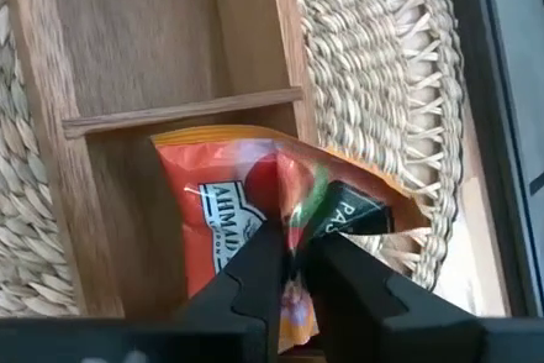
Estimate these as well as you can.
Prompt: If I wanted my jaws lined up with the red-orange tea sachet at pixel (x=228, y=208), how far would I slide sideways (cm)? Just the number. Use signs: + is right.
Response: -1.7

